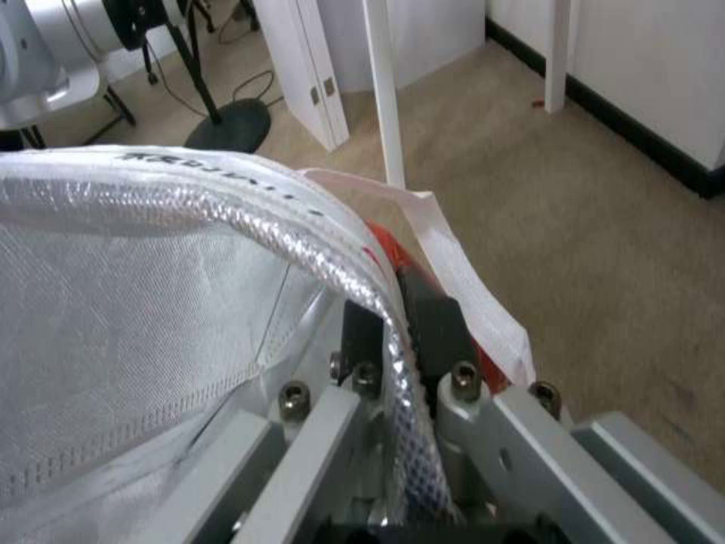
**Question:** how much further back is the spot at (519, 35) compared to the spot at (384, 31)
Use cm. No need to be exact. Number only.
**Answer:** 41

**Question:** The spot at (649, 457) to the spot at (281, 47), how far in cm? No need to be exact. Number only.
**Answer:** 138

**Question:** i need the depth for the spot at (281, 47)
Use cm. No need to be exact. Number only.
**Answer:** 126

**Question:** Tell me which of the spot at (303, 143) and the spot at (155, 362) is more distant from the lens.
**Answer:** spot at (303, 143)

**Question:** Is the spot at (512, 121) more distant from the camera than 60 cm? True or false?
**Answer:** True.

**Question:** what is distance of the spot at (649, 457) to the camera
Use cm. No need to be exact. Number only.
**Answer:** 7

